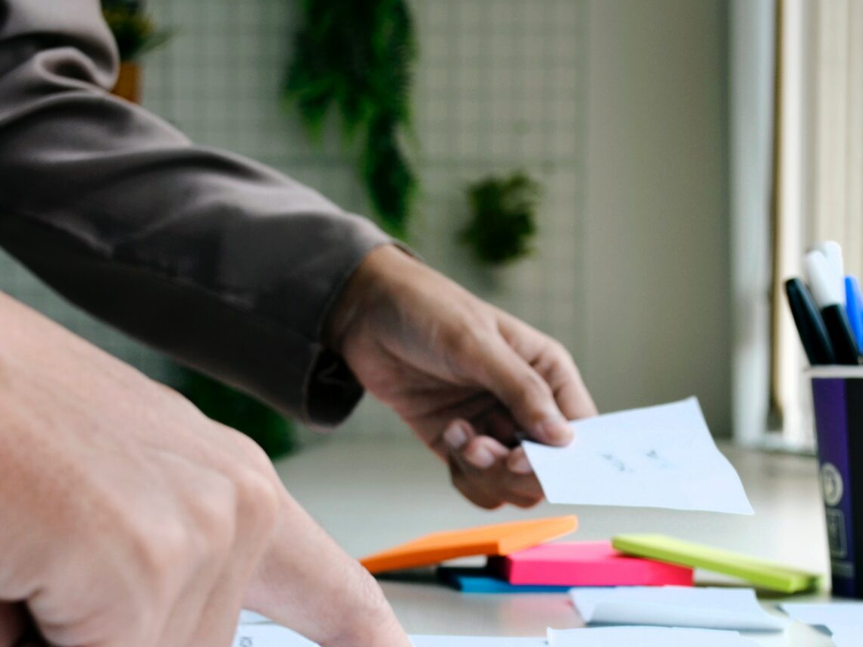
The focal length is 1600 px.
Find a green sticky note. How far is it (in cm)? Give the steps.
Pixel: (719, 562)
Endpoints: (612, 539), (818, 585)
Size in pixels = sqrt((818 - 612)^2 + (585 - 539)^2) = 211 px
Real size: about 8.3 cm
Distance from the camera = focal length * real size / size in pixels = 1600 * 8.3 / 211 = 62.9 cm
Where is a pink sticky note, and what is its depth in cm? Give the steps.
Pixel: (588, 567)
Endpoints: (496, 562), (691, 573)
Size in pixels = sqrt((691 - 496)^2 + (573 - 562)^2) = 195 px
Real size: about 7.7 cm
Distance from the camera = focal length * real size / size in pixels = 1600 * 7.7 / 195 = 63.2 cm
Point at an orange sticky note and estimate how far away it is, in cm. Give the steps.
Pixel: (471, 543)
Endpoints: (363, 564), (576, 523)
Size in pixels = sqrt((576 - 363)^2 + (564 - 523)^2) = 217 px
Real size: about 8.7 cm
Distance from the camera = focal length * real size / size in pixels = 1600 * 8.7 / 217 = 64.1 cm
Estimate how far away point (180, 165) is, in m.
0.68
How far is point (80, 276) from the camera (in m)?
0.71
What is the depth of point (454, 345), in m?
0.66
